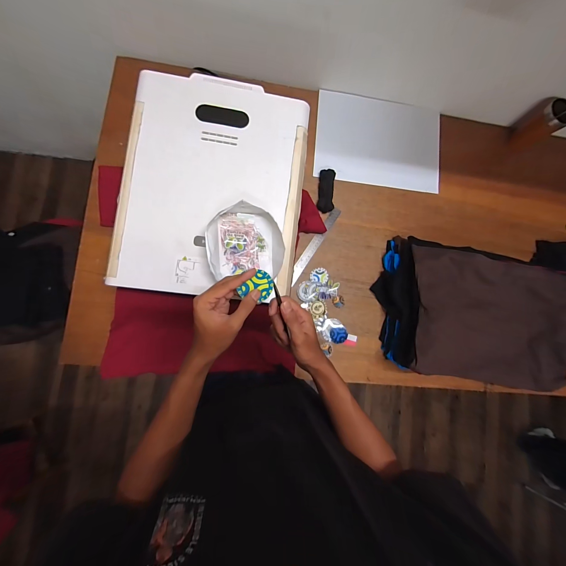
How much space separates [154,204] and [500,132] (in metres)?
1.105

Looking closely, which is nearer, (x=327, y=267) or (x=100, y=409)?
(x=327, y=267)

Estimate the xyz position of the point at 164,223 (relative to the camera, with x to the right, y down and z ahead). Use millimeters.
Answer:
(-268, -136, 597)

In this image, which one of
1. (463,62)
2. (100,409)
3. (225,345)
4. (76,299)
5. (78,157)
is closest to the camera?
(225,345)

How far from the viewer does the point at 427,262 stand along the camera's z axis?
2.217 ft

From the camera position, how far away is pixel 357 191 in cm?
82.2

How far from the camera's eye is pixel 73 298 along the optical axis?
0.698m

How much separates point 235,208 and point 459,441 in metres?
1.962

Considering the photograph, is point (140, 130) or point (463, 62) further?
point (463, 62)

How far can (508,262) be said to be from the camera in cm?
72.7

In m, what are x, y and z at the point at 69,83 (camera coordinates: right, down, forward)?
(-1.132, -1.059, 1.397)

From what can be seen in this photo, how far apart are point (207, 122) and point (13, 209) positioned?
154.2 centimetres

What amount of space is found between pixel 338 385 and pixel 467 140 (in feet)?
3.283

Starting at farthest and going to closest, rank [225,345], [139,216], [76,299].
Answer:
[76,299] > [139,216] > [225,345]

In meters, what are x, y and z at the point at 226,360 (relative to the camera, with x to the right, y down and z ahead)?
(-0.160, 0.218, 0.742)

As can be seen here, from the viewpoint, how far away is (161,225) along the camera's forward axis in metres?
0.594

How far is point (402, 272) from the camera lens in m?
0.734

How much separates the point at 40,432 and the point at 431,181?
2051 millimetres

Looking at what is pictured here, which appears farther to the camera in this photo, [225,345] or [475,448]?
[475,448]

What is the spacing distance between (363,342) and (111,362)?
2.299 ft

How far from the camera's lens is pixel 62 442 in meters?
1.340

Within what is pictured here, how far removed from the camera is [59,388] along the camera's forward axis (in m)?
1.365

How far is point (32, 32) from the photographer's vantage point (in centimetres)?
125.2
